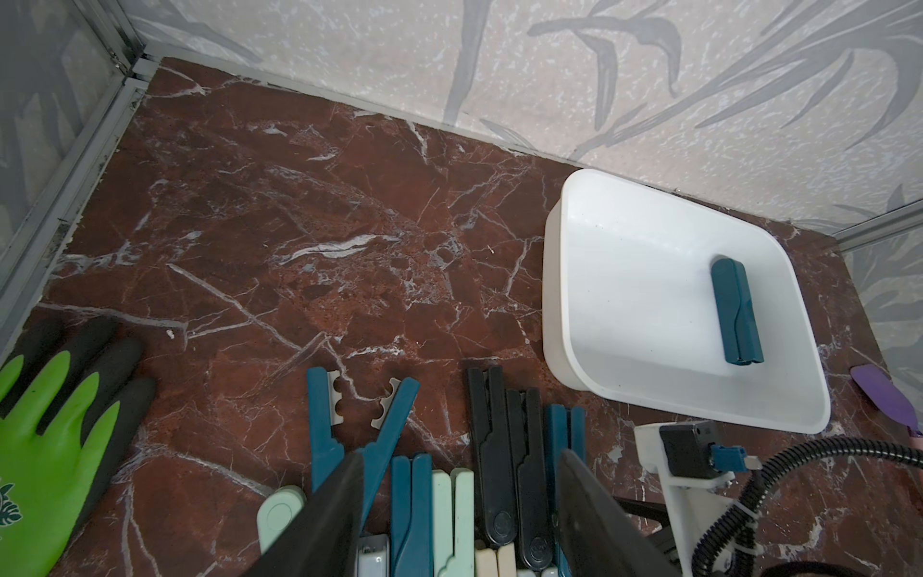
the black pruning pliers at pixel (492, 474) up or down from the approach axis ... down
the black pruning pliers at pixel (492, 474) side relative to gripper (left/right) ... right
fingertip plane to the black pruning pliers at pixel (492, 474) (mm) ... 126
